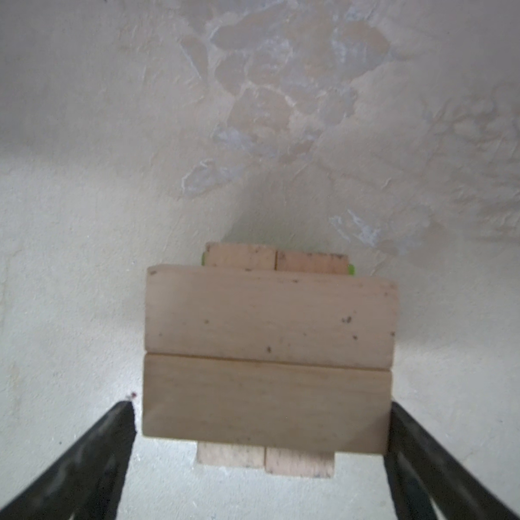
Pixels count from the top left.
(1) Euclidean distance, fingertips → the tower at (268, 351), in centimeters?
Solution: 2.5 cm
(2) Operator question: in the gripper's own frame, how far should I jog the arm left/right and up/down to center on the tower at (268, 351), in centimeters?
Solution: 0.5 cm to the right / 2.4 cm up
